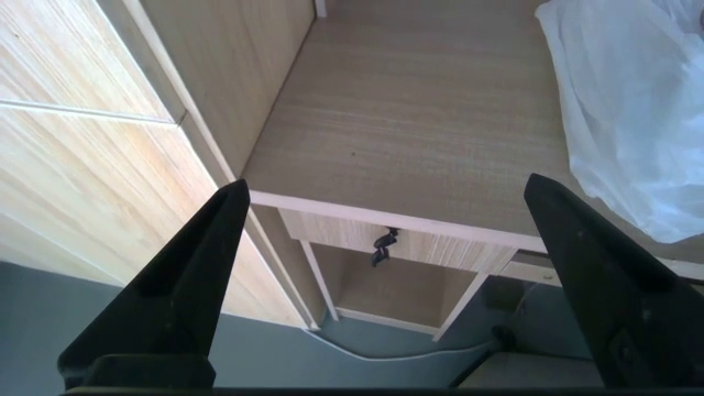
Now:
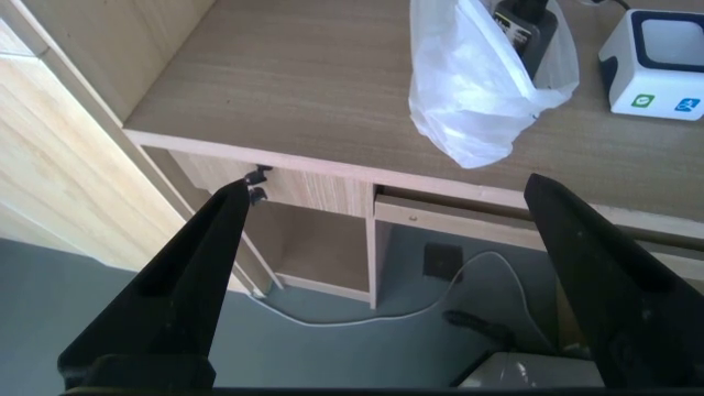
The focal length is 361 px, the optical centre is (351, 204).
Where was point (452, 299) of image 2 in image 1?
[517, 330]
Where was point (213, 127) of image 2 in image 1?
[345, 186]
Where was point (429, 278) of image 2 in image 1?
[493, 312]
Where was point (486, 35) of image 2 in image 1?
out of view
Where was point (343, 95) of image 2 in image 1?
[483, 146]
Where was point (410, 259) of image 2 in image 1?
hidden
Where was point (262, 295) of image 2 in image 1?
[317, 328]
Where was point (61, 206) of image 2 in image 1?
[126, 251]
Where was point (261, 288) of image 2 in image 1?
[316, 321]
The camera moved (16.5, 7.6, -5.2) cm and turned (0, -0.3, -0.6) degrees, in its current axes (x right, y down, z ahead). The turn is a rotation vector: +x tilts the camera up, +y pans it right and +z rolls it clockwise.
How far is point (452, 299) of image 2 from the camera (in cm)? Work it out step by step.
Same point in image 1: (517, 330)
Lens distortion: small
Corrected for the turn = (517, 330) rotated by (0, 0.3, 0.6) degrees = (518, 332)
Parallax in x = 518 - 452 = 66 px
Pixels from centre = 518 - 351 = 167 px
Depth = (focal length · move right - pixels from centre · move ahead) / parallax = (361 · 16.5 - 167 · (-5.2)) / 66 = (5956.5 - (-868.4)) / 66 = 6824.9 / 66 = 103.4 cm
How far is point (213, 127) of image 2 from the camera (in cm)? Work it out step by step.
Same point in image 1: (345, 186)
Lens distortion: small
Corrected for the turn = (345, 186) rotated by (0, 0.3, 0.6) degrees = (347, 186)
Parallax in x = 347 - 213 = 134 px
Pixels from centre = 347 - 351 = -4 px
Depth = (focal length · move right - pixels from centre · move ahead) / parallax = (361 · 16.5 - (-4) · (-5.2)) / 134 = (5956.5 - 20.8) / 134 = 5935.7 / 134 = 44.3 cm
